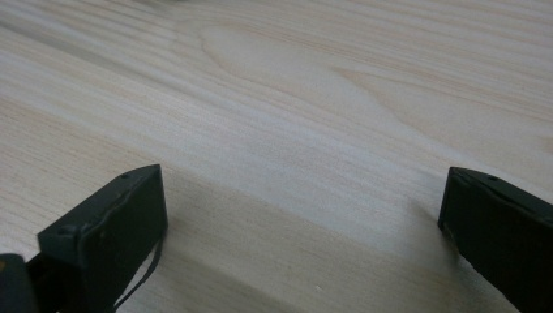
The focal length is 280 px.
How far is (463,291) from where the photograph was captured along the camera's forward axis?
8.7 cm

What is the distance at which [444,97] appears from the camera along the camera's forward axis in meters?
0.122

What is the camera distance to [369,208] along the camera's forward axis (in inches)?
3.93

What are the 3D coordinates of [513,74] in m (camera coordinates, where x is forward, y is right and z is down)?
(0.128, 0.108, -0.037)

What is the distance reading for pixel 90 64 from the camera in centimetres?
13.2

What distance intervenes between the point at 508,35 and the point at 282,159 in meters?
0.132

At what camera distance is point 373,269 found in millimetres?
91

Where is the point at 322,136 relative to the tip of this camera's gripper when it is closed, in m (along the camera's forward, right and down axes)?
(0.001, 0.010, -0.015)

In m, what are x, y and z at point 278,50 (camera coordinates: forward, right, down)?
(0.136, 0.001, -0.051)

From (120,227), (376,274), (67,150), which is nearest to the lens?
(120,227)

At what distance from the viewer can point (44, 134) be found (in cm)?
11.4

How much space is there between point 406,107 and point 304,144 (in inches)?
1.87

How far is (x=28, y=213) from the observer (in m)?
0.100

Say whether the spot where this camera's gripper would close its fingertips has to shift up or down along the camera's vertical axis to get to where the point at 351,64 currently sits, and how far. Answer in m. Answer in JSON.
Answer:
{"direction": "up", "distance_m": 0.049}

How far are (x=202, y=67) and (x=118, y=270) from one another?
0.314ft

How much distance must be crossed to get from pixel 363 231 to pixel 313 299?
2.7 centimetres

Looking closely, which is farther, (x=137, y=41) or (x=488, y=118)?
(x=137, y=41)

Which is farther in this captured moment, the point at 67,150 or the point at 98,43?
the point at 98,43

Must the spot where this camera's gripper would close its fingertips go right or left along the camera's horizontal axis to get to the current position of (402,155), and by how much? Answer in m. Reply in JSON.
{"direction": "right", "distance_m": 0.040}

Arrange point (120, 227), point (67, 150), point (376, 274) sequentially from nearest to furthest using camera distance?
point (120, 227) → point (376, 274) → point (67, 150)

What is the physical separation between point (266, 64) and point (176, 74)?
41 millimetres

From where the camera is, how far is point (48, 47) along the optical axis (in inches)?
5.41

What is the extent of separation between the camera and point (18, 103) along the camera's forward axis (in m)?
0.122

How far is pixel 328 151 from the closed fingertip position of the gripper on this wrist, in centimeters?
1.4

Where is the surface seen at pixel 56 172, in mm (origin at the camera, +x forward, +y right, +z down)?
(107, -83, 6)

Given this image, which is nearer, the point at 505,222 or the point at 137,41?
the point at 505,222

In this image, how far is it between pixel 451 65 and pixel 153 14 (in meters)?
0.151
